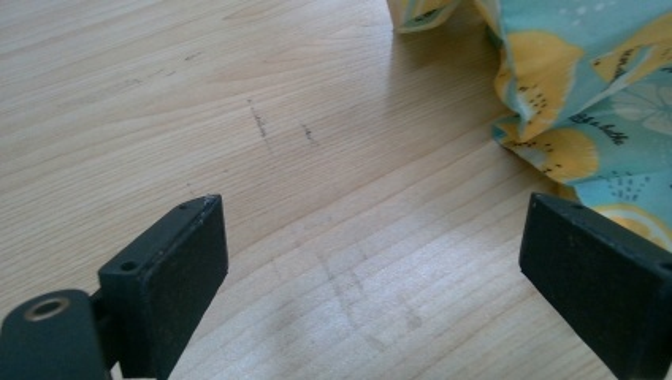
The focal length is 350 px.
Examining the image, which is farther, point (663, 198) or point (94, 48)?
point (94, 48)

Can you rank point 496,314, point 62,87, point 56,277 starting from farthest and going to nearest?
point 62,87 → point 56,277 → point 496,314

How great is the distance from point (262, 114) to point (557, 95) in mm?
138

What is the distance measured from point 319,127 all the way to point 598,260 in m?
0.134

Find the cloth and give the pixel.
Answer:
(585,102)

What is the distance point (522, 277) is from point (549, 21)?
10.0 centimetres

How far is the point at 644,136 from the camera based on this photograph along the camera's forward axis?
5.99 inches

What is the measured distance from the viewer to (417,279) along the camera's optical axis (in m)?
0.136

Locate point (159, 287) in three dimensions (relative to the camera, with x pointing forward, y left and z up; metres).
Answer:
(0.064, 0.033, -0.018)

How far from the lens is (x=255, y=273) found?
0.143 m

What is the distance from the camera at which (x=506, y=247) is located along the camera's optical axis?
14.0 centimetres

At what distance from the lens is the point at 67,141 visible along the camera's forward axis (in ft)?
0.616

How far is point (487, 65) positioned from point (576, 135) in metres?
0.063

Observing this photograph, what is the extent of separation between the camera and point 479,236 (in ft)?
0.470

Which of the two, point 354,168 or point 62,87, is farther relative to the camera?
point 62,87

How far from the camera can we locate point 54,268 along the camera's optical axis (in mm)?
151

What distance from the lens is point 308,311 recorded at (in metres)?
0.134

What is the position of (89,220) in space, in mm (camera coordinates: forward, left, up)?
(162, 117, -15)
